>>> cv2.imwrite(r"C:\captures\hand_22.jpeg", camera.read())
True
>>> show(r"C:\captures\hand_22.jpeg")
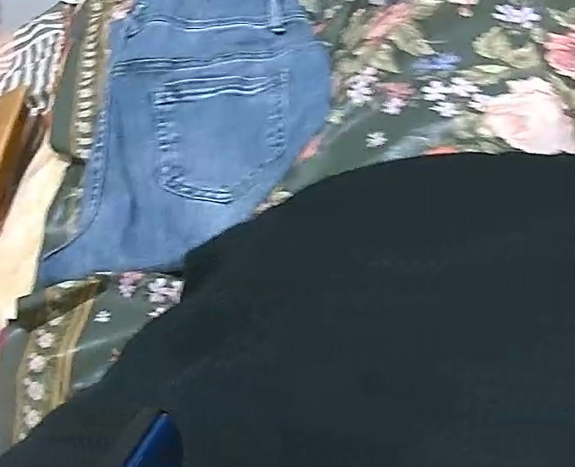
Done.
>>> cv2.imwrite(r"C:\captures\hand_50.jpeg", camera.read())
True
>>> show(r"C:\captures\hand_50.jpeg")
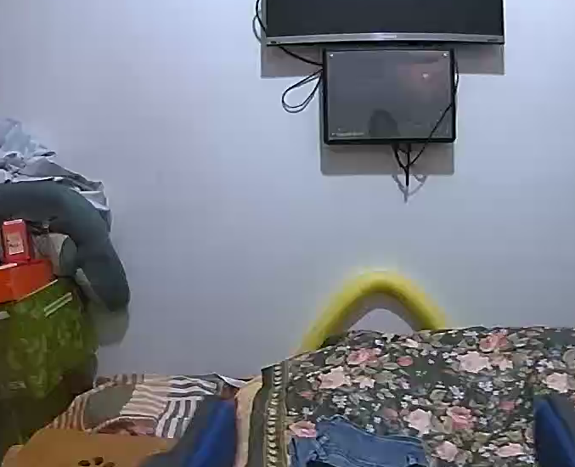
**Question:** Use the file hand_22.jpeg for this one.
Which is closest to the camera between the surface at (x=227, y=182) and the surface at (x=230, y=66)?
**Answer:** The surface at (x=227, y=182).

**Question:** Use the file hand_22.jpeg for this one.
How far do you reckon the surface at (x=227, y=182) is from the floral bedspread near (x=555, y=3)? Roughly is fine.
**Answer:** 11 inches.

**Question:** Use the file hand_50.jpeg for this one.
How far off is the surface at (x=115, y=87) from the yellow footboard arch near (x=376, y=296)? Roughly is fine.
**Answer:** 44 inches.

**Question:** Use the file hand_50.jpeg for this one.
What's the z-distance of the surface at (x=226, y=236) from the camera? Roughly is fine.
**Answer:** 68 inches.

